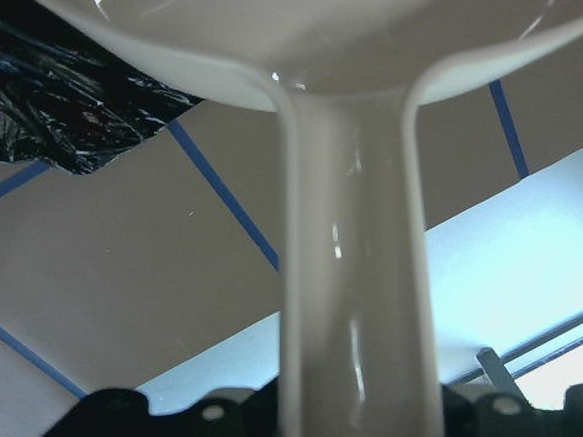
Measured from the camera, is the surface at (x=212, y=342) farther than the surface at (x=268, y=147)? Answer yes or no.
yes
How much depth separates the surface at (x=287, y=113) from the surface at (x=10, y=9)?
14.4 centimeters
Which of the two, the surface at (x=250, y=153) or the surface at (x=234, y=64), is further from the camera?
the surface at (x=250, y=153)
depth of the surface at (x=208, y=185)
47.0 centimeters
